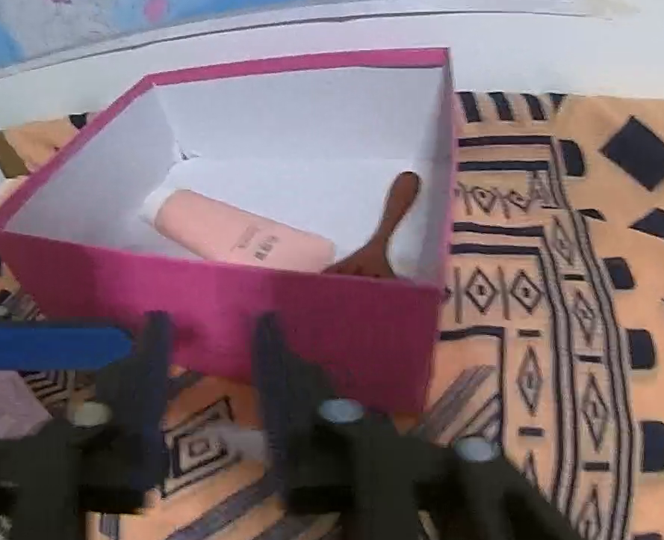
distance from camera to the spot at pixel (363,300)? Answer in millimetres.
Answer:
183
distance the spot at pixel (504,284) and the spot at pixel (261,178)
Answer in millimetres.
Answer:
241
please estimate depth for the spot at pixel (104,156)
Answer in millimetres.
Answer:
358
Is the spot at pixel (504,284) set back farther from the camera than the spot at pixel (119,165)?
Answer:
Nope.
In this picture, how far from the camera is the spot at pixel (183,407)? Answer in millimetres.
Answer:
259
How far from the camera would you say the spot at pixel (261,178) is? Answer in millimetres.
Answer:
421
